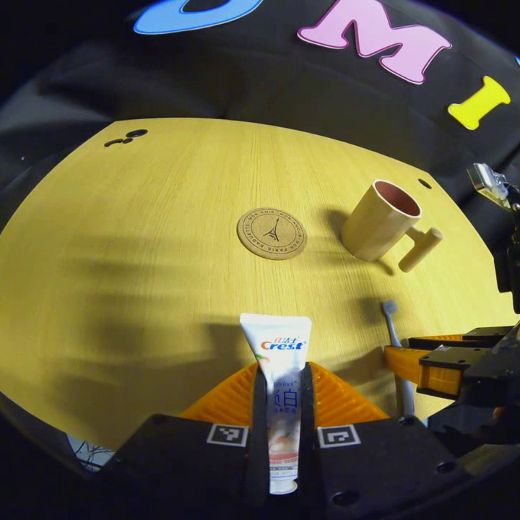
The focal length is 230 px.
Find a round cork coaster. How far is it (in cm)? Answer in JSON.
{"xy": [269, 230], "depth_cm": 28.7}
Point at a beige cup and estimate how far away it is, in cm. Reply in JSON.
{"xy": [385, 215], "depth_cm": 24.1}
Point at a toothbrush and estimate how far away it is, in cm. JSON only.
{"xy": [404, 387], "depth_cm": 19.9}
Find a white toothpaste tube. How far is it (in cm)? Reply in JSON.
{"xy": [276, 333], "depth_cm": 11.9}
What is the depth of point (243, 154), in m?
0.397
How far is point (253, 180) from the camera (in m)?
0.352
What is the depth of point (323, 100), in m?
0.451
